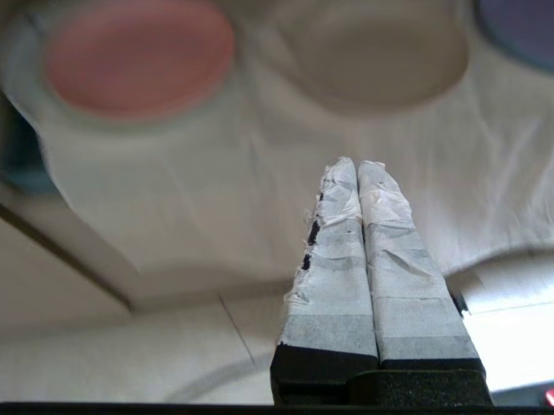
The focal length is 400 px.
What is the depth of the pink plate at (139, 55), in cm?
41.5
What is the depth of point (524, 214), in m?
0.537
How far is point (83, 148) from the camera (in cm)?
38.7
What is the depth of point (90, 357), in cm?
71.8
